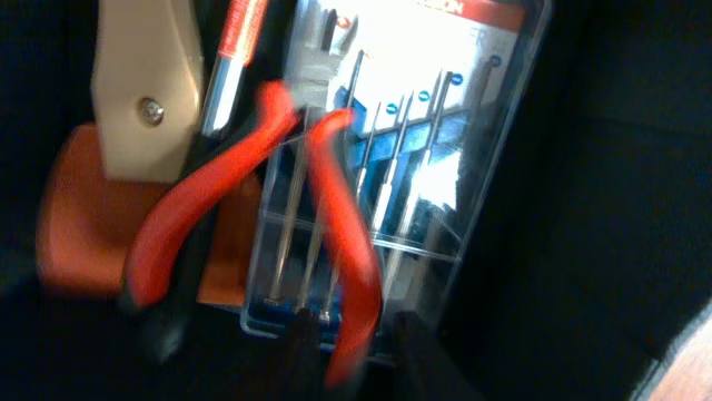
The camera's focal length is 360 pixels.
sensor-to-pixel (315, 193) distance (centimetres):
11.8
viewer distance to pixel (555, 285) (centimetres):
9.7
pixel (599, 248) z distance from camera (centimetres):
8.4
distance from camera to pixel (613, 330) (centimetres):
7.4
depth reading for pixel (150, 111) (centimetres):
11.5
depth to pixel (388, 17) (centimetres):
10.7
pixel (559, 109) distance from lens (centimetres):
11.8
